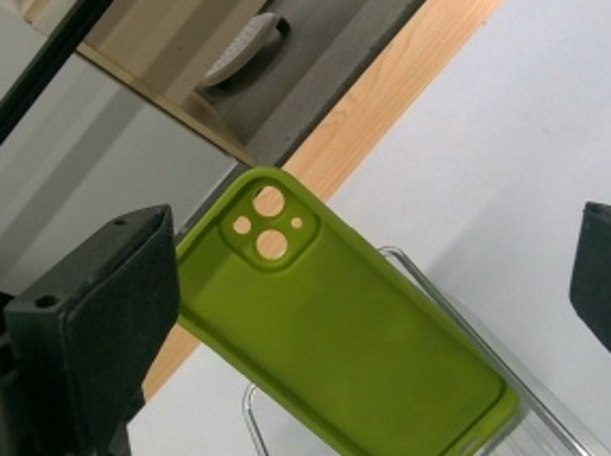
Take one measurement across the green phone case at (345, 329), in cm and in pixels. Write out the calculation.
Physical size: about 7.5 cm
Opposite edges: (281, 403), (397, 271)
Size in the image = sqrt((397 - 281)^2 + (403 - 271)^2) = 176 px
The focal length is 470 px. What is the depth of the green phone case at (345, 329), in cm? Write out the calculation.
Distance from the camera = focal length * physical size / size in the image = 470 * 7.5 / 176 = 20.0 cm
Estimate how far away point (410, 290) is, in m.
0.190
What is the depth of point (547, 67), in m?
0.275
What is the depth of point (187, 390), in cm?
33.8
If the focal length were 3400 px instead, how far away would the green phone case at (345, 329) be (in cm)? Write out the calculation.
Distance from the camera = focal length * physical size / size in the image = 3400 * 7.5 / 176 = 144.9 cm
